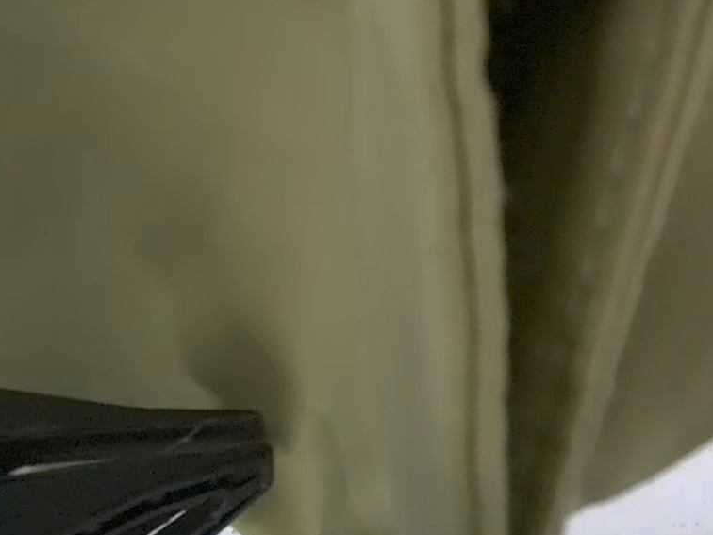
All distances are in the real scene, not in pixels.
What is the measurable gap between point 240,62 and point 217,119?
16mm

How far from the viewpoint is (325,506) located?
0.722 ft

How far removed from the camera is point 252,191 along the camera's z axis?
19.1 centimetres

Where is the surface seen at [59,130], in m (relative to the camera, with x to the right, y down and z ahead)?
(-0.079, -0.037, 0.190)

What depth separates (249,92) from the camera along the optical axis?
0.182 m

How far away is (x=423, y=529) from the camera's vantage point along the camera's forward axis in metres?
0.070

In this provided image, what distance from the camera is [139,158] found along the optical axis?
0.626 ft

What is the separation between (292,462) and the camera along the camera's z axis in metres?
0.214

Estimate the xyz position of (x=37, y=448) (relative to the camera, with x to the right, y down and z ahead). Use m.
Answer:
(-0.073, 0.038, 0.179)

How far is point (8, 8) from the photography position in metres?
0.181

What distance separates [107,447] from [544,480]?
146mm

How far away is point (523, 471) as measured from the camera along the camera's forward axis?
0.062 metres

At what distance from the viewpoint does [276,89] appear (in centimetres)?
18.1

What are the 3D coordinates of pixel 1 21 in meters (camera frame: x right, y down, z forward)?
(-0.092, -0.062, 0.182)
